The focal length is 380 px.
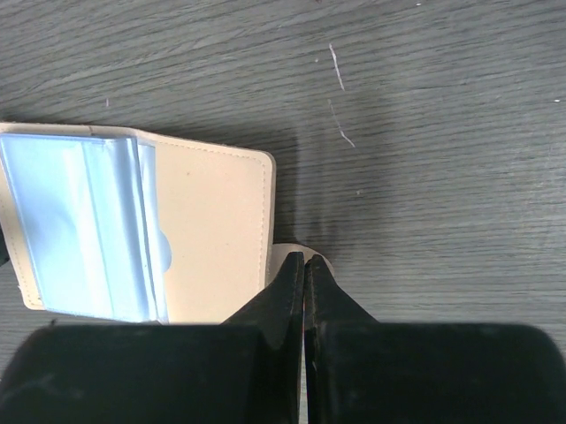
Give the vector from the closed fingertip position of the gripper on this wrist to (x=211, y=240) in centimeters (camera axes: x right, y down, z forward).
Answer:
(-3.8, -0.8, 1.5)

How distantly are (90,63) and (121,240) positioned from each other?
79 mm

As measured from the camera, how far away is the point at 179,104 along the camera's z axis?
166 mm

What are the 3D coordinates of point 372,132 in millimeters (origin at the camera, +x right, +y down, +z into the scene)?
(34, -30, 143)

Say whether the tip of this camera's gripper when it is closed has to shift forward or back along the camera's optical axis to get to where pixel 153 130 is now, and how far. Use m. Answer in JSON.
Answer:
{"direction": "forward", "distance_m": 0.025}

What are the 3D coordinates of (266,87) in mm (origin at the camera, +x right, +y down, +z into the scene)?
(-6, -49, 150)

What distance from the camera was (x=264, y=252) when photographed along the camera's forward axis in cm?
15.8

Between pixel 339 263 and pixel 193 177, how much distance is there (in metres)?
0.072

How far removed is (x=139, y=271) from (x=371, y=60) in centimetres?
13.7

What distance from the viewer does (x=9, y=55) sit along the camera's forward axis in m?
0.186

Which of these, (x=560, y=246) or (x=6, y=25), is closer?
(x=560, y=246)

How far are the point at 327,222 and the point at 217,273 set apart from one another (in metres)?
0.053

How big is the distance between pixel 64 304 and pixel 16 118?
0.097m

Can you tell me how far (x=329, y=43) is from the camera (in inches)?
5.40

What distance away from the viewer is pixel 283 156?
0.158 m

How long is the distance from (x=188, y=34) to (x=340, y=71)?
6.3 cm

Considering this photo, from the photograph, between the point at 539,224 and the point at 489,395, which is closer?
the point at 489,395

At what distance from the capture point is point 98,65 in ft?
0.565

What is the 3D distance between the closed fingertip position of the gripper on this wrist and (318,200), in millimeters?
28

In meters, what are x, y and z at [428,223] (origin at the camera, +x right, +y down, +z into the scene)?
(0.058, 0.004, 0.148)

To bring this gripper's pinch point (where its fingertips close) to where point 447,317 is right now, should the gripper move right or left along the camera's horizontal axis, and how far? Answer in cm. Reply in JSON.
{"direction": "right", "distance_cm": 6.3}

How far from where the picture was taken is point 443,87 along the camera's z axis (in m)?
0.129

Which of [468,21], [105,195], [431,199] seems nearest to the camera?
[468,21]

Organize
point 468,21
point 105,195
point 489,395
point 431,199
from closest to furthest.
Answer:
point 489,395, point 468,21, point 431,199, point 105,195

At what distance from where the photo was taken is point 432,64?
0.421 ft

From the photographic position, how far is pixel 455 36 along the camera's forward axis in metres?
0.123
